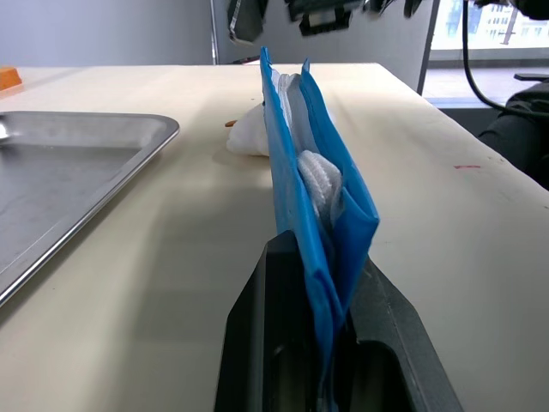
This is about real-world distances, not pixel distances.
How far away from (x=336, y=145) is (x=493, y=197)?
0.565ft

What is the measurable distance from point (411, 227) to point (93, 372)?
16.5 centimetres

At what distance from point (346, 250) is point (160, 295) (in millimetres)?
108

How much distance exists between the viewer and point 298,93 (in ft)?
0.44

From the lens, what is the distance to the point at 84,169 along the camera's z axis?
0.27m

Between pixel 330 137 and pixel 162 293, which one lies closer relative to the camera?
pixel 330 137

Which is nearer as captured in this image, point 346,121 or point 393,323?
point 393,323

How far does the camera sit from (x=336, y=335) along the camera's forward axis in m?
0.06

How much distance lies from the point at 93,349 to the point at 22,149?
27.9 centimetres

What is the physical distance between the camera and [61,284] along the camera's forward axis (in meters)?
0.16

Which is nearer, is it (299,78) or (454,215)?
(299,78)

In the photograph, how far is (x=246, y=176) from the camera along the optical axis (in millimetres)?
246

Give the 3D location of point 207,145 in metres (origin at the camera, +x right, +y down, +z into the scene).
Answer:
(-0.062, -0.054, 0.304)

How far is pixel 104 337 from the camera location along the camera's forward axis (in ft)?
0.43

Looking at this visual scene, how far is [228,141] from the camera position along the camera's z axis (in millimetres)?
273

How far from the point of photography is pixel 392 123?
13.65 inches

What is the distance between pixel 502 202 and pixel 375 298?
19.0 cm

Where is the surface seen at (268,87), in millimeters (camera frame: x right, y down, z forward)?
(-3, -47, 134)

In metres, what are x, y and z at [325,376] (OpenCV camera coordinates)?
(0.009, 0.032, 0.063)

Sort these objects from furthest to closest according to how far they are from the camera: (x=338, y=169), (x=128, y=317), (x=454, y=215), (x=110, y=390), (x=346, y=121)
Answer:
(x=346, y=121)
(x=454, y=215)
(x=128, y=317)
(x=110, y=390)
(x=338, y=169)

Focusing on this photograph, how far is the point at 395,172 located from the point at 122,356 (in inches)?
8.28

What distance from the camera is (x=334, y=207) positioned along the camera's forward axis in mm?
76

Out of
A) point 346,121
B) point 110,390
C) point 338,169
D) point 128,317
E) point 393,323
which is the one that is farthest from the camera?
point 346,121
